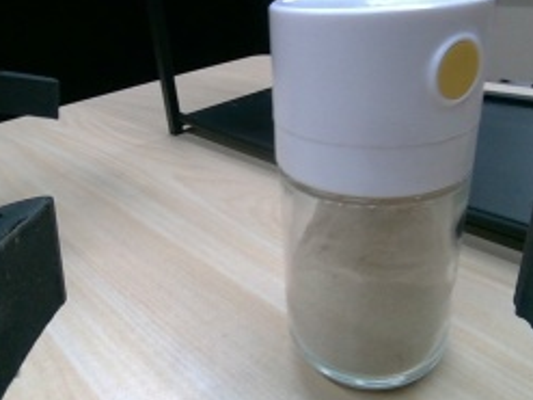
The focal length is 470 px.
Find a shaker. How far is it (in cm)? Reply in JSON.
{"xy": [374, 189], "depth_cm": 12.9}
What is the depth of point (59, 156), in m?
0.393
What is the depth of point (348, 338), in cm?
15.3
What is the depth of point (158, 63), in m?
0.403
